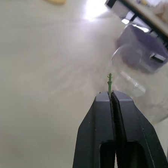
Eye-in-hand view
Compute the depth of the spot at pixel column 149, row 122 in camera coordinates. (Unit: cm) 6.6 cm
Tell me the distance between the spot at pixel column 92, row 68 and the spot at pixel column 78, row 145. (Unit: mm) 286 mm
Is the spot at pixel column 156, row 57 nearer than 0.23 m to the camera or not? no
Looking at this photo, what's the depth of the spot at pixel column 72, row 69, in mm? 304 mm
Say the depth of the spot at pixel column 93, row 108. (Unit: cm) 8.0 cm
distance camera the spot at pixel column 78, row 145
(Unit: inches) 2.4 in
